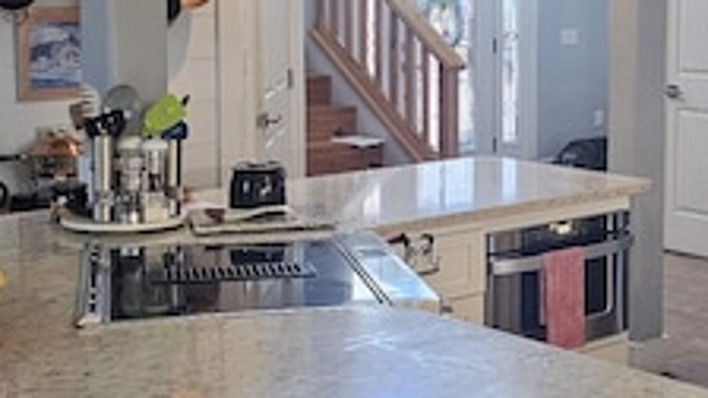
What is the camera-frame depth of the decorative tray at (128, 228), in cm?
308.8
